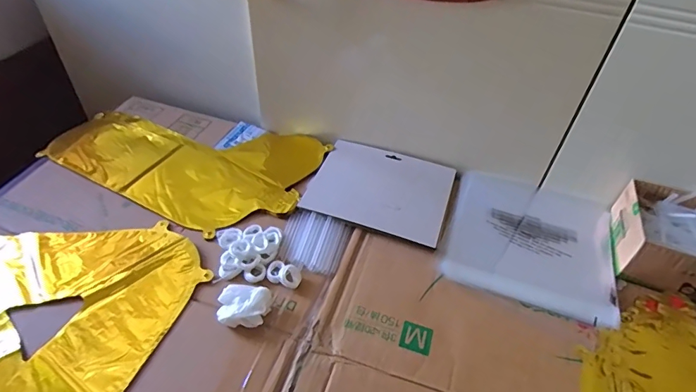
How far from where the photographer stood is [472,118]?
685mm

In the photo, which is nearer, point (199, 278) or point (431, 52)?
point (199, 278)

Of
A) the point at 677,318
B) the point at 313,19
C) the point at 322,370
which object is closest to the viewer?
the point at 322,370

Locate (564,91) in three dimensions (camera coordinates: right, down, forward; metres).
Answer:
(0.322, -0.155, 0.649)

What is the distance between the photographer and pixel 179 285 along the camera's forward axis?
0.51 metres

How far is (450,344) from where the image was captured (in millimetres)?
480

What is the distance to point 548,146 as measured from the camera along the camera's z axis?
0.68 metres

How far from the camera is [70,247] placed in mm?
542

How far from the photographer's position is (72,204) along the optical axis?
1.989ft

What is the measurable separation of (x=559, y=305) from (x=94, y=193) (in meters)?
0.63

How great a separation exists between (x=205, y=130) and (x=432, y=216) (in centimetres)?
40.9

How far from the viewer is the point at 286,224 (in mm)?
585

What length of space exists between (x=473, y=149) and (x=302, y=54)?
1.001ft

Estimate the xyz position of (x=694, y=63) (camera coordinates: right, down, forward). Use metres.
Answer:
(0.458, -0.175, 0.577)

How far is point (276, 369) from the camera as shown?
1.481 feet

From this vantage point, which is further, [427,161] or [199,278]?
[427,161]

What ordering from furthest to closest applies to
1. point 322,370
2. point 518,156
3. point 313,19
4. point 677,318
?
point 518,156, point 313,19, point 677,318, point 322,370

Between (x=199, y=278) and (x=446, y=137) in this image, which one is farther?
(x=446, y=137)

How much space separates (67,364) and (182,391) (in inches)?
4.93

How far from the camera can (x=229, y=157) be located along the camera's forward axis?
0.68 meters

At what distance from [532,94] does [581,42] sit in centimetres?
9.2

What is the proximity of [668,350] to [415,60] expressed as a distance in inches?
19.12

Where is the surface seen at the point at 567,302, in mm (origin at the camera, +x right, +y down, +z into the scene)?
(265, 129, 527)
